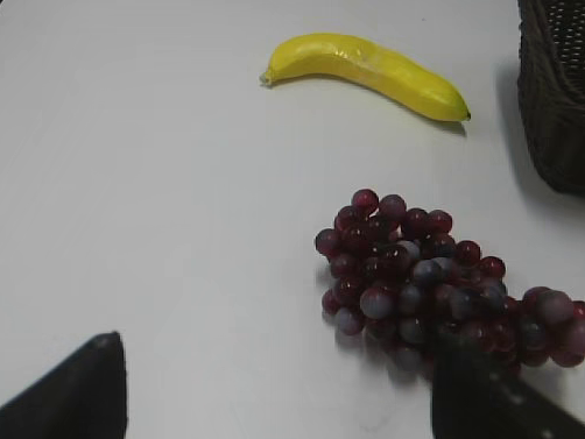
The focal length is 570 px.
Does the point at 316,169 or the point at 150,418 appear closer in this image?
the point at 150,418

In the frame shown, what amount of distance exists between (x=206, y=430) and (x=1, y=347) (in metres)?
0.15

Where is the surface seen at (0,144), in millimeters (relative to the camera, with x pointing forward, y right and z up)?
(492, -254, 65)

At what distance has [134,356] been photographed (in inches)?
14.62

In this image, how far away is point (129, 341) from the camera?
378 mm

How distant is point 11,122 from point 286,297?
307 millimetres

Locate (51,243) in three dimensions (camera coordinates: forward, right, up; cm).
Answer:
(42.6, -18.2, -1.8)

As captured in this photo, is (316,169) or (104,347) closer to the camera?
(104,347)

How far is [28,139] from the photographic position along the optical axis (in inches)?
19.62

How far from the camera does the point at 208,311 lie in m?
0.39

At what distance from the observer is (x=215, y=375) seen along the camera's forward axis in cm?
36.5

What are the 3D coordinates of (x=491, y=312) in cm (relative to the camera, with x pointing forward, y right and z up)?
(32.4, 11.0, -5.2)

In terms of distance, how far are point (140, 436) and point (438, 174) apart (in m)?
0.31

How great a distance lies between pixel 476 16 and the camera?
63.9 centimetres

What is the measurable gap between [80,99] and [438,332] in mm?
389

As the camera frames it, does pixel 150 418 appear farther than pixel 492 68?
No

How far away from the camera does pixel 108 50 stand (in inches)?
22.98

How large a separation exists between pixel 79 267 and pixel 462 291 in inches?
10.46

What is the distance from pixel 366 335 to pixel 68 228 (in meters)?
0.24

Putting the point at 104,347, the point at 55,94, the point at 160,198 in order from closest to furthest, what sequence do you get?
1. the point at 104,347
2. the point at 160,198
3. the point at 55,94

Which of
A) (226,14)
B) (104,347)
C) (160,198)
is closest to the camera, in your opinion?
(104,347)

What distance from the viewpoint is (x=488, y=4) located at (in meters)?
0.66

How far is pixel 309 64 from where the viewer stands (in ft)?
1.81
